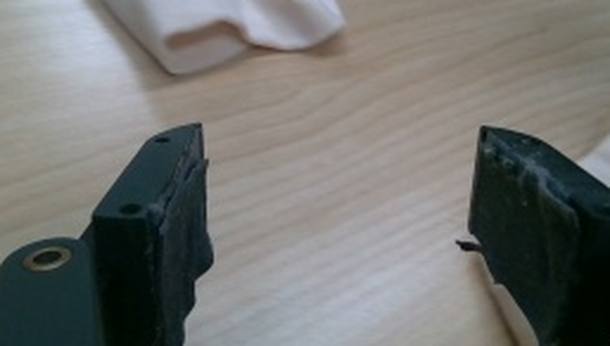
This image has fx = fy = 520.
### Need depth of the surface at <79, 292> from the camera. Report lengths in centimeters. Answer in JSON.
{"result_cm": 6}

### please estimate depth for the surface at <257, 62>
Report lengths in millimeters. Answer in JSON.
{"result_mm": 201}

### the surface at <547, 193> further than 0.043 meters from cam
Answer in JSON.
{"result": true}

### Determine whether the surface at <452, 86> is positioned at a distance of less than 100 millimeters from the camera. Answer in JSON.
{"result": false}

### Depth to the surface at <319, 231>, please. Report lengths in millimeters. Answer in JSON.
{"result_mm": 155}

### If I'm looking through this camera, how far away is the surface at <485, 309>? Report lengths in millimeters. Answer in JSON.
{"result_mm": 149}

